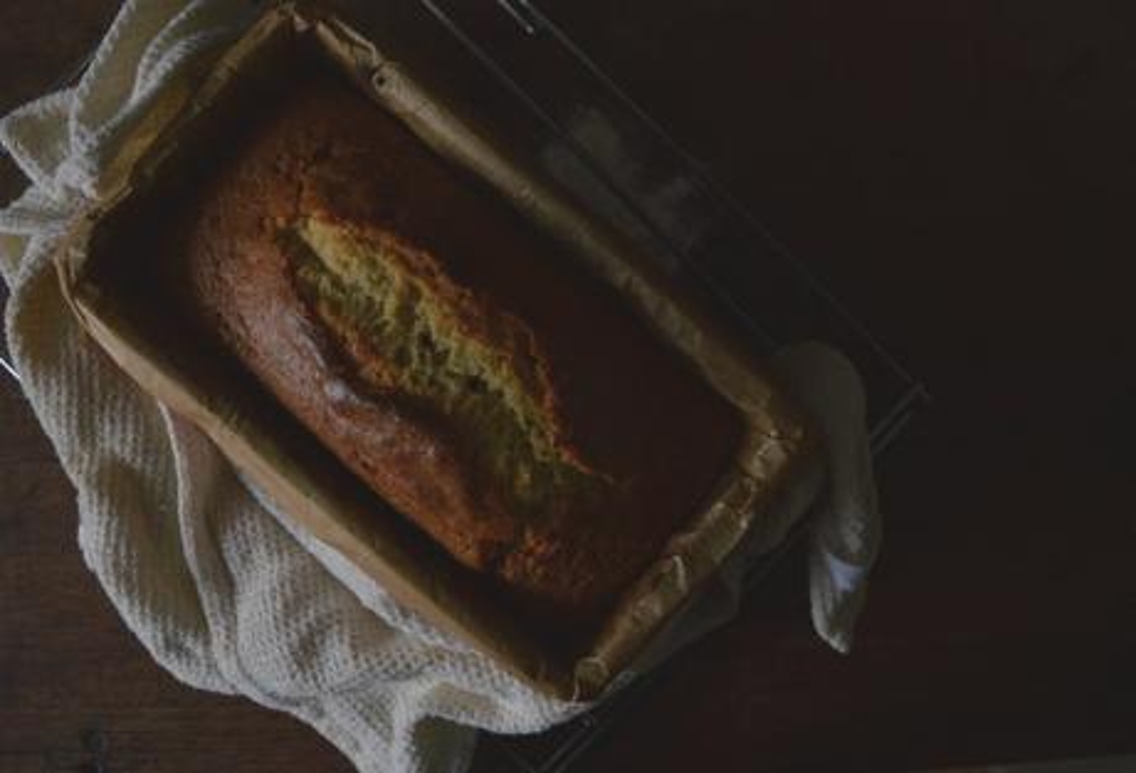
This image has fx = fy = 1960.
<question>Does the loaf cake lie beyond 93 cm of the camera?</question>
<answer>No.</answer>
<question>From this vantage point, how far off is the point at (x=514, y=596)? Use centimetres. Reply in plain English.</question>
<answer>It's 71.0 cm away.</answer>
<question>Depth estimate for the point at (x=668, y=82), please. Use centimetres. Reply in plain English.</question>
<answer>Approximately 78.9 cm.</answer>
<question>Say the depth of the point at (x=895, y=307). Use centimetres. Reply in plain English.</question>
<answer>Estimated at 78.7 cm.</answer>
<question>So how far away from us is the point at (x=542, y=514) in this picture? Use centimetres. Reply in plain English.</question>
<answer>Estimated at 68.9 cm.</answer>
